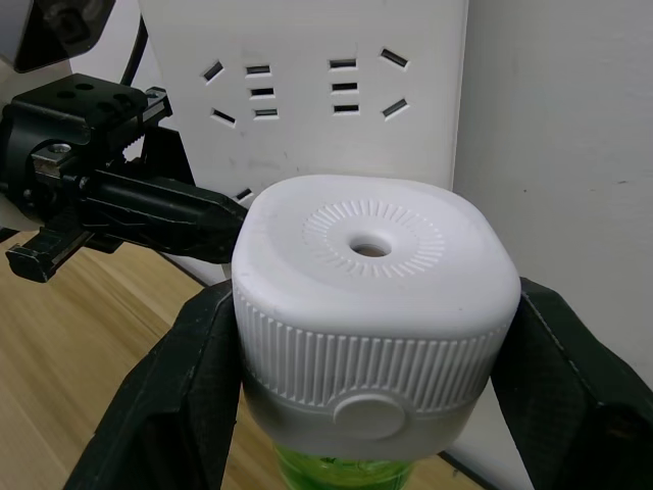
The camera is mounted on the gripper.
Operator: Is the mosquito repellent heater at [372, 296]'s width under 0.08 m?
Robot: Yes.
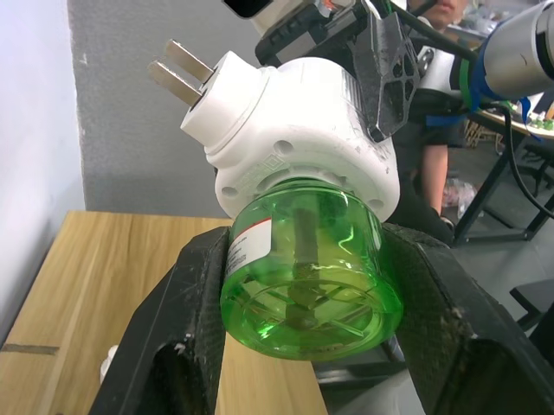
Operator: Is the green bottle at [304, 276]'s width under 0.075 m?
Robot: Yes.
